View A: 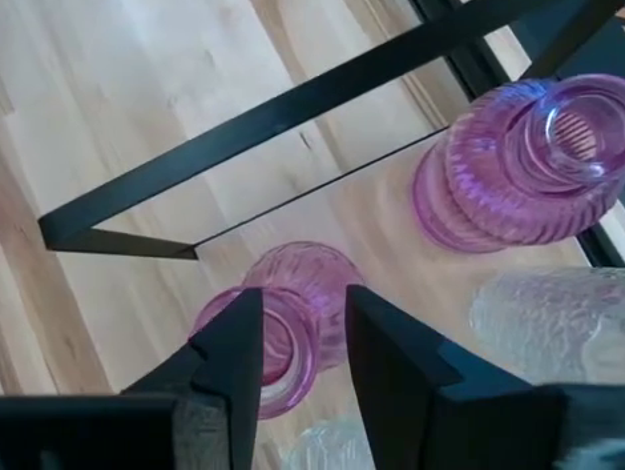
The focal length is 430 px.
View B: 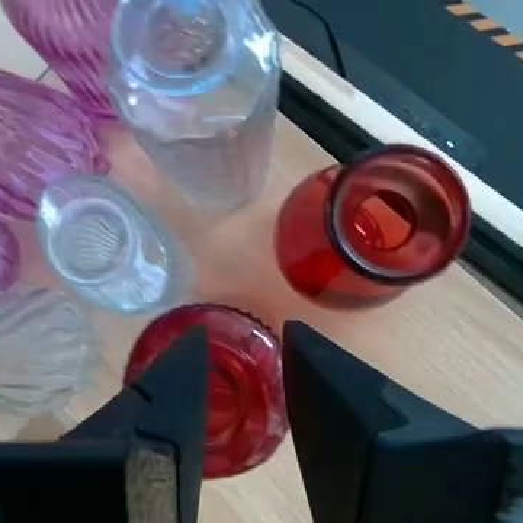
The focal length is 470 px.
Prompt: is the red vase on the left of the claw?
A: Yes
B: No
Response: B

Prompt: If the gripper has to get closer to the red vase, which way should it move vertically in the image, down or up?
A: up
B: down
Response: A

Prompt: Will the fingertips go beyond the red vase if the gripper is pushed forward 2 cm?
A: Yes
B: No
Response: B

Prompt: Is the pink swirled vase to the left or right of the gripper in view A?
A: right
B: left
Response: A

